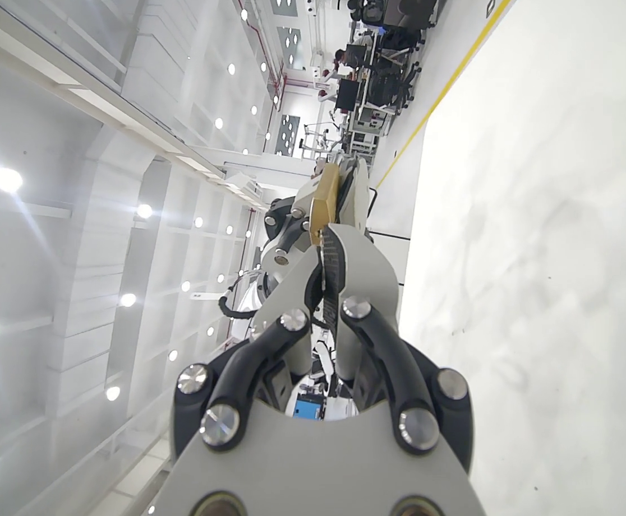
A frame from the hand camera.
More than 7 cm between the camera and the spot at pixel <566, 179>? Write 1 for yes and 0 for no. 1
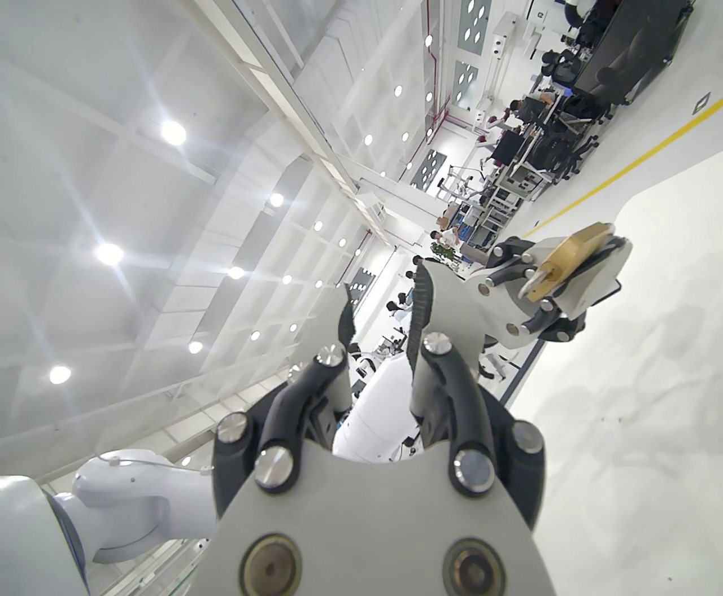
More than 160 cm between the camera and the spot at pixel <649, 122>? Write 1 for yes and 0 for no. 1
